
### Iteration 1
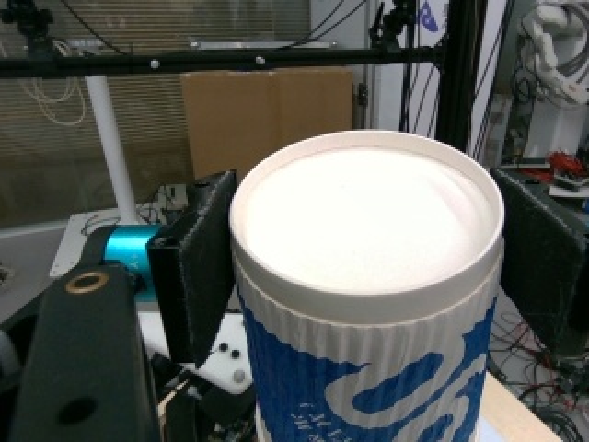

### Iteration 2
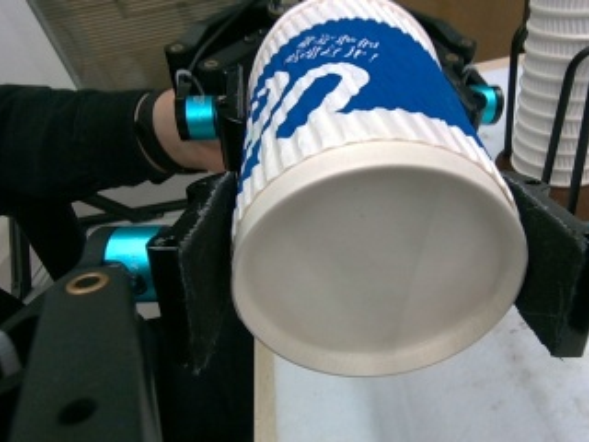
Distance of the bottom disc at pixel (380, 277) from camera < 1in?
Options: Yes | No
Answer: No
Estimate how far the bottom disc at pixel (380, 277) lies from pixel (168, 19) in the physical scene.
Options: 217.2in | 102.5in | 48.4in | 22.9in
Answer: 102.5in
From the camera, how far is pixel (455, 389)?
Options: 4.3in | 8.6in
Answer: 8.6in
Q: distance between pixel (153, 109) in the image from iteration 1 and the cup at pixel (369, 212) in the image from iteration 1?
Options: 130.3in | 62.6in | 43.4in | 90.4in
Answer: 90.4in
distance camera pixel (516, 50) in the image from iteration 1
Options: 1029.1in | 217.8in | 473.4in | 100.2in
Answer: 100.2in
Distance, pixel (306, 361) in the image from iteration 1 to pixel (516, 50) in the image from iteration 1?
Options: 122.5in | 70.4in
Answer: 122.5in
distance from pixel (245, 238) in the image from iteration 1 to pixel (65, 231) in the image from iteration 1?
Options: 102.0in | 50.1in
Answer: 102.0in
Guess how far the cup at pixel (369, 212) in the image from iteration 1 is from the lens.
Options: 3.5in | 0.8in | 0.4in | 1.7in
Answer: 3.5in
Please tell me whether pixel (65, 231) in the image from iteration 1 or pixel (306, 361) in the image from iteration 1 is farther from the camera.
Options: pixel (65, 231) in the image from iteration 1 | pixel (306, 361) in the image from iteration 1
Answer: pixel (65, 231) in the image from iteration 1
